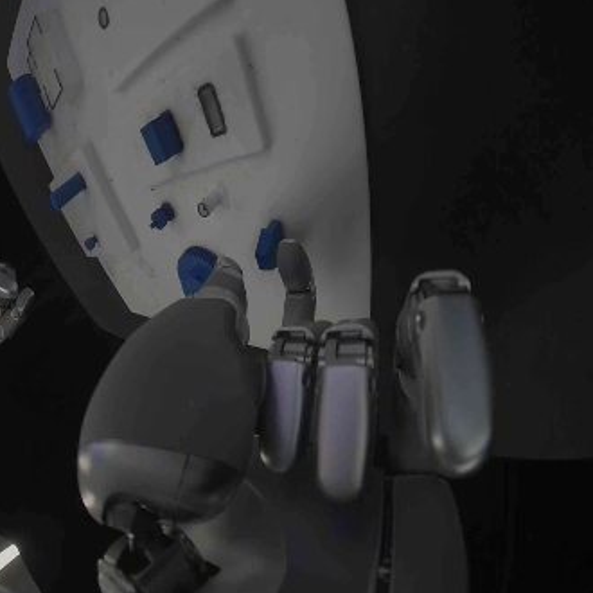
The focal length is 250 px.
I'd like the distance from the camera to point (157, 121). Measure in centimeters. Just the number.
11.2
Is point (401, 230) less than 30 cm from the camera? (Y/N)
Y
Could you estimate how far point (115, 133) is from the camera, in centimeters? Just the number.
14.8
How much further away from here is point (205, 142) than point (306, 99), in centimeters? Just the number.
2.1
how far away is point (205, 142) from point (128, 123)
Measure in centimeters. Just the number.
7.0
